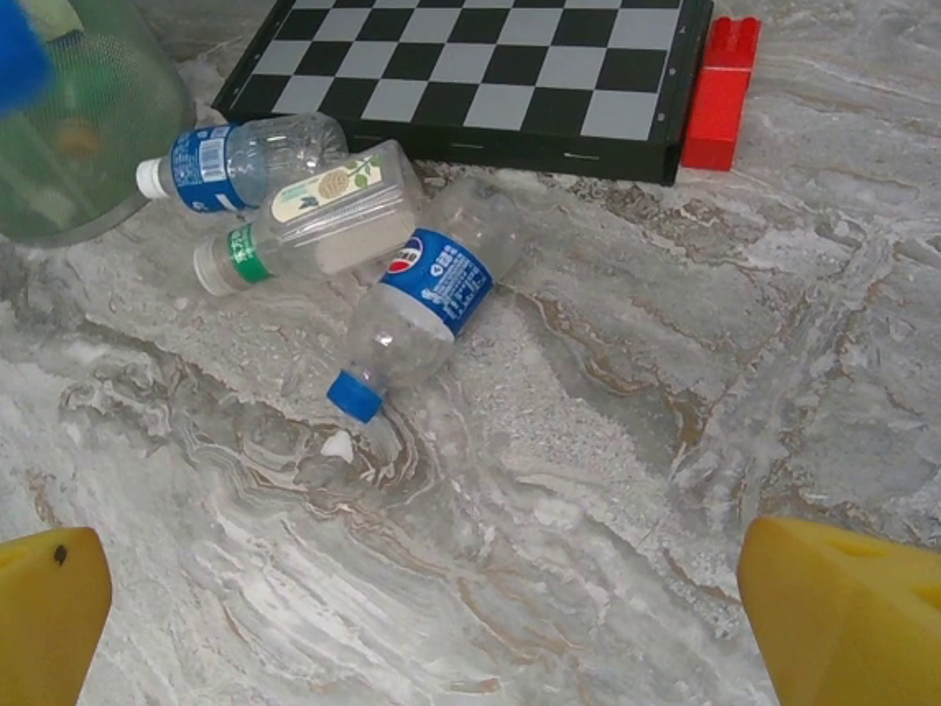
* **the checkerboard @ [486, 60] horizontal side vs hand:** right
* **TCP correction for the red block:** 19.7 centimeters to the right / 3.1 centimeters up
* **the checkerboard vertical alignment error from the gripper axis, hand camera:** 3.9 centimeters up
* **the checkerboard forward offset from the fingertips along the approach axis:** 42.5 centimeters
